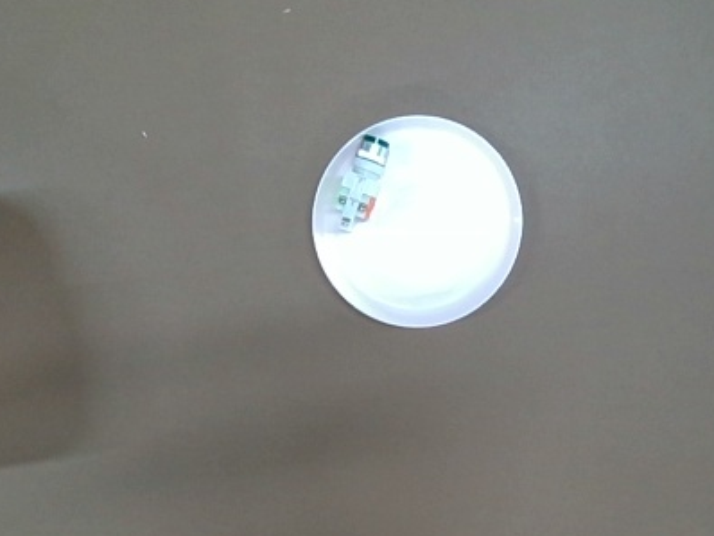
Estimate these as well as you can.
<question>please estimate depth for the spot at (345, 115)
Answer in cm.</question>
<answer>The depth is 62.8cm.</answer>
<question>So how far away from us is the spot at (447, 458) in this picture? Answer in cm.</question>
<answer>64.1cm from the camera.</answer>
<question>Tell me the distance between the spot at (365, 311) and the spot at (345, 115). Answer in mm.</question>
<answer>They're about 173mm apart.</answer>
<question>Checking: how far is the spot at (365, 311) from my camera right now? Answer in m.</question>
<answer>Roughly 0.626m from the viewpoint.</answer>
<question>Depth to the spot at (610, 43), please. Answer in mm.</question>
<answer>It's about 603mm away.</answer>
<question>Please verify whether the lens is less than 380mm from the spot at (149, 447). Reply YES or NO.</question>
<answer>NO.</answer>
